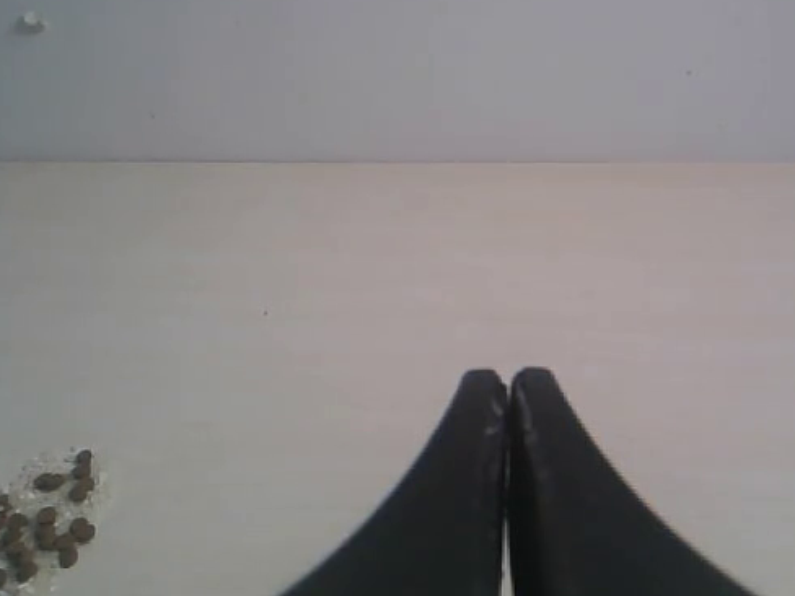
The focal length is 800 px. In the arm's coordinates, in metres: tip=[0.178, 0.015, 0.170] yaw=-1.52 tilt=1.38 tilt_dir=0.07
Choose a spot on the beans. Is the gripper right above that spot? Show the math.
Beans: pixel (44, 521)
Going straight down, the gripper lands: below the image
Error right in the image: about -0.212 m
Error up in the image: about 0.148 m
Image right, in the arm's axes = (cos(yaw), sin(yaw)) = (cos(-1.52), sin(-1.52)) = (0.051, -0.999)
Image up, in the arm's axes = (-sin(yaw), cos(yaw)) = (0.999, 0.051)
Move = error right * image right + error up * image up = -0.212 * (0.051, -0.999) + 0.148 * (0.999, 0.051) = (0.137, 0.219) m
New position = tip + move = (0.178, 0.015) + (0.137, 0.219) = (0.315, 0.234) m
Length of the move = sqrt(0.137^2 + 0.219^2) = 0.258 m
Lined up (within 0.02 m)? 0.258 >= 0.02, so no
